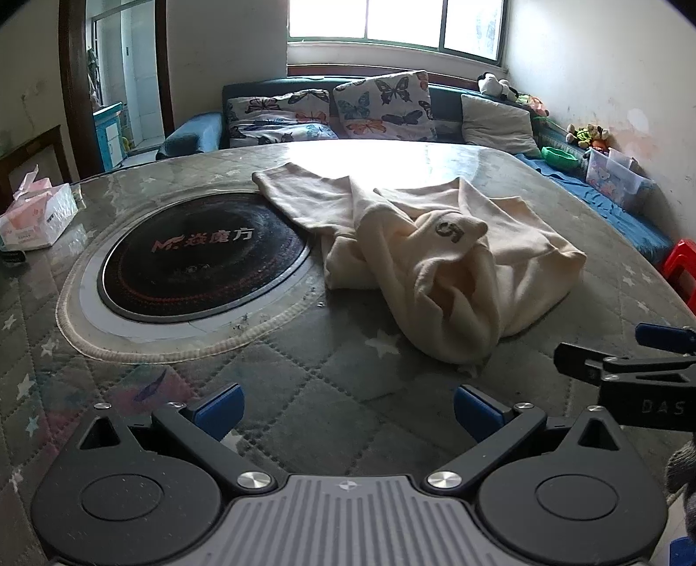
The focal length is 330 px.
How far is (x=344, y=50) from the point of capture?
2.202 m

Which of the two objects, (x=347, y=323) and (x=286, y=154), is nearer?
(x=347, y=323)

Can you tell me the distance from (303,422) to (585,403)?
0.607ft

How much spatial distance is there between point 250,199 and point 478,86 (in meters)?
2.663

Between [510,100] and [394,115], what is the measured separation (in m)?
1.046

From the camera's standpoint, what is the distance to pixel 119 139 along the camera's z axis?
2.694m

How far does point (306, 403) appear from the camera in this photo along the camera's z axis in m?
0.172

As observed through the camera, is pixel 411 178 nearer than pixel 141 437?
No

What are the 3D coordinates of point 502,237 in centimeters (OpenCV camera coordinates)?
(14.1, -4.3, 27.5)

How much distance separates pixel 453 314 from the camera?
0.188 meters

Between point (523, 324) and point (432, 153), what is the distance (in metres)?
0.449

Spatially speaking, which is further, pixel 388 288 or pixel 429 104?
pixel 429 104

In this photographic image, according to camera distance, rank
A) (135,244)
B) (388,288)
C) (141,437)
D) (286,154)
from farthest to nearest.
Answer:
(286,154), (135,244), (388,288), (141,437)

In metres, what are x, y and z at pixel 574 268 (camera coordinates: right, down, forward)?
(0.214, -0.017, 0.254)

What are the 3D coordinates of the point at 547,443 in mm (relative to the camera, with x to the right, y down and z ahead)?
(60, 47, 76)

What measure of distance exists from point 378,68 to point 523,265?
2.469m

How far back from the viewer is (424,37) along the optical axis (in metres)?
2.300

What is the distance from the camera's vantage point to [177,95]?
1680 millimetres

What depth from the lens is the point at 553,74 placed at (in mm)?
1899

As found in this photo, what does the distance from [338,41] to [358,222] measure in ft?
9.118

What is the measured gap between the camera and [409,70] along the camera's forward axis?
235.9cm

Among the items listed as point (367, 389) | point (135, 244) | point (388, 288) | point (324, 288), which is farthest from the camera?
point (135, 244)

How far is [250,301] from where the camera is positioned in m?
0.241
